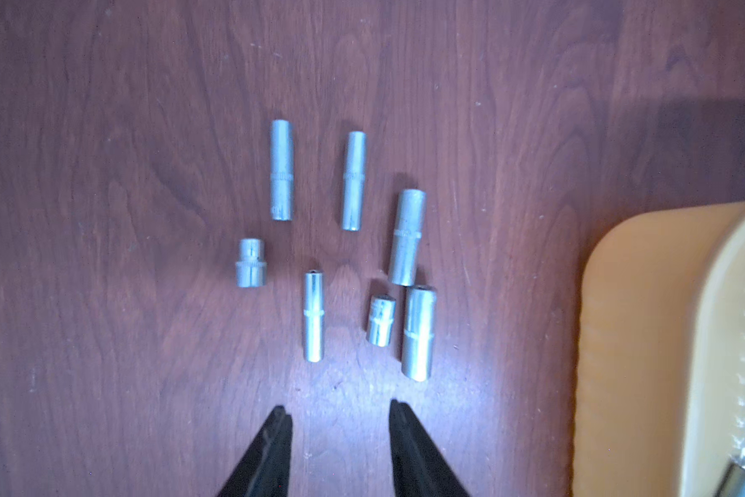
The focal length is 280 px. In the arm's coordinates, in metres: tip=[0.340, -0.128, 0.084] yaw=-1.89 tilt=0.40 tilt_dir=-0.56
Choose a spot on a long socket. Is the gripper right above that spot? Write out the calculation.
Long socket: at (314, 295)
Where the gripper would land: (333, 328)
Offset right in the picture ≈ -0.011 m
Offset up in the picture ≈ 0.022 m
Picture right, in the arm's axes = (cos(yaw), sin(yaw)) = (cos(-1.89), sin(-1.89)) = (-0.314, -0.949)
Picture up, in the arm's axes = (-sin(yaw), cos(yaw)) = (0.949, -0.314)
Move = offset right × picture right + offset up × picture up = -0.011 × (-0.314, -0.949) + 0.022 × (0.949, -0.314) = (0.024, 0.004) m
Target = tip + move = (0.340, -0.128) + (0.024, 0.004) = (0.364, -0.124) m
Length of the move = √(0.024² + 0.004²) = 0.024 m
Lined up (within 0.02 m)? 0.024 ≥ 0.02, so no
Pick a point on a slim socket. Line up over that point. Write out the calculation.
Slim socket: at (356, 143)
Where the gripper would land: (333, 328)
Offset right in the picture ≈ 0.012 m
Offset up in the picture ≈ 0.097 m
Picture right, in the arm's axes = (cos(yaw), sin(yaw)) = (cos(-1.89), sin(-1.89)) = (-0.314, -0.949)
Picture up, in the arm's axes = (-sin(yaw), cos(yaw)) = (0.949, -0.314)
Move = offset right × picture right + offset up × picture up = 0.012 × (-0.314, -0.949) + 0.097 × (0.949, -0.314) = (0.088, -0.042) m
Target = tip + move = (0.340, -0.128) + (0.088, -0.042) = (0.428, -0.170) m
Length of the move = √(0.088² + (-0.042)²) = 0.098 m
Lined up to begin with (within 0.02 m)? 0.098 ≥ 0.02, so no
